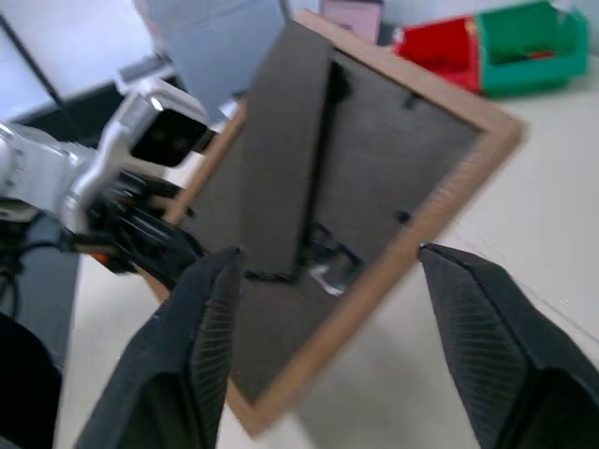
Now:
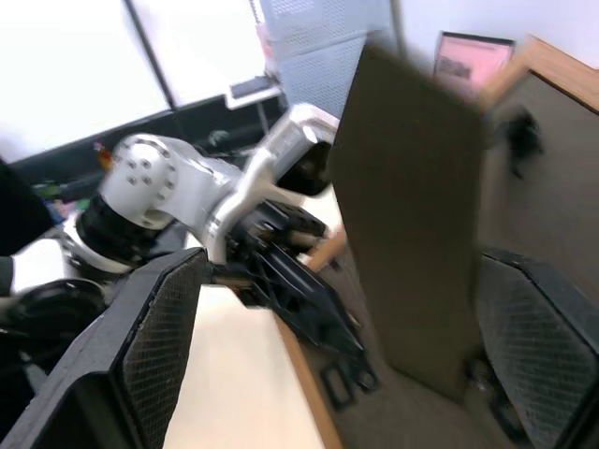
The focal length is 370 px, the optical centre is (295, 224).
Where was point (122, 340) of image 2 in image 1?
on the gripper
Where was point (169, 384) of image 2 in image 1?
on the gripper
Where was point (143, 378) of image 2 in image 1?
on the gripper
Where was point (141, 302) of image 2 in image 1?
on the gripper
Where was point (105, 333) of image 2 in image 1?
on the gripper
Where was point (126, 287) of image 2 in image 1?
on the gripper
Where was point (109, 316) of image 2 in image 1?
on the gripper
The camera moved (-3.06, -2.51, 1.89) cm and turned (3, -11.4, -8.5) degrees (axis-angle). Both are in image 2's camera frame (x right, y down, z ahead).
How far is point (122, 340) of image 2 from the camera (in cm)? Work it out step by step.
Match in image 1: it moves with the camera, so can't triangulate
Estimated depth: about 6.1 cm
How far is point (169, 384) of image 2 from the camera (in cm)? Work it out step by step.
Match in image 1: it moves with the camera, so can't triangulate
Estimated depth: about 7.2 cm
